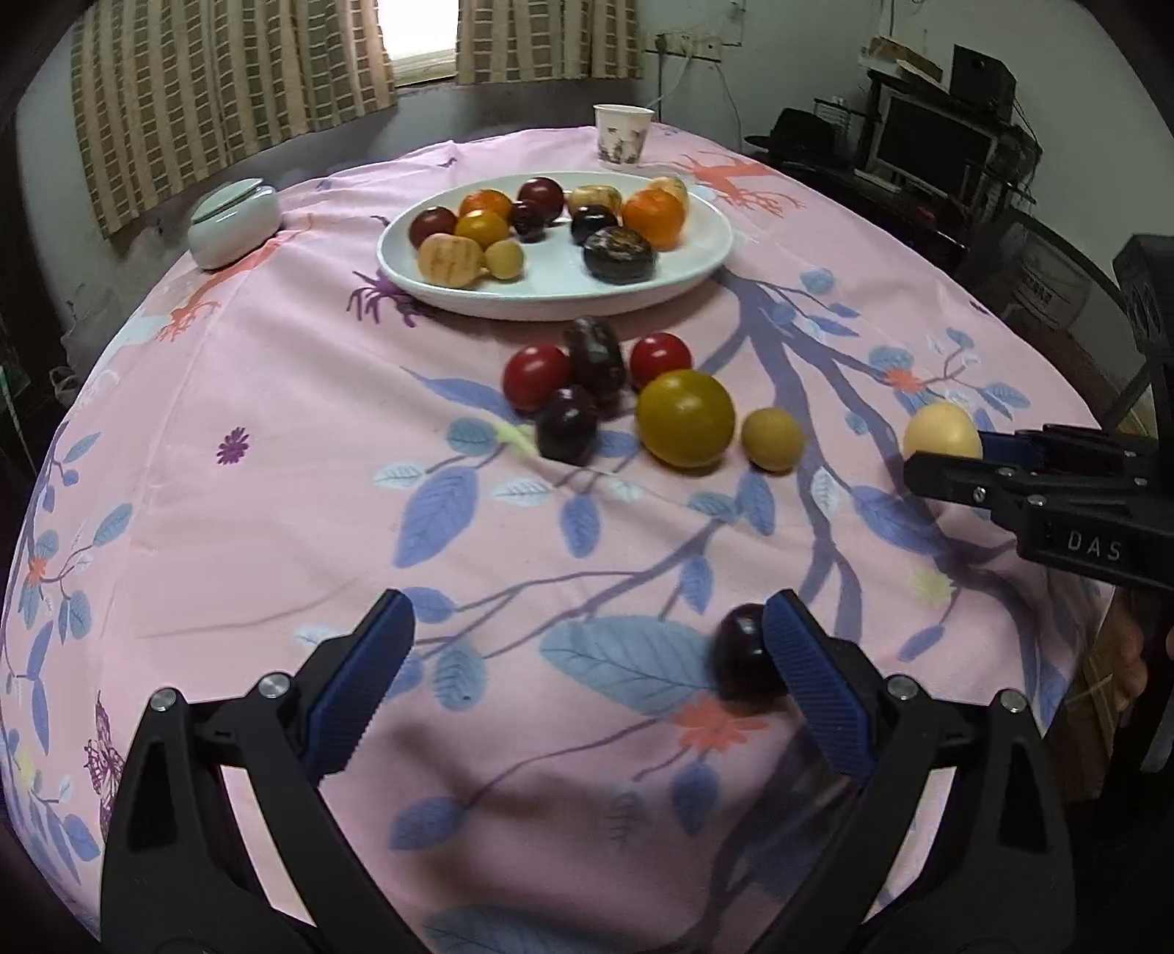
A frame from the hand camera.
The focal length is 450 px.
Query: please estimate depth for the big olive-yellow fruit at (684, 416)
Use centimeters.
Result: Approximately 16.5cm.
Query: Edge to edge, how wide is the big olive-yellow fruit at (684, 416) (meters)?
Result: I'd estimate 0.039m.
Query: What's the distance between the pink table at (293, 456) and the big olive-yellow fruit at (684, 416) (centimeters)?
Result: 18.4cm or so.
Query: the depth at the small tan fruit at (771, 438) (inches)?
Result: The small tan fruit at (771, 438) sits about 6.7in away.
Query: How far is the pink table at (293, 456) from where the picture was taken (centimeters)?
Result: 18.9cm.
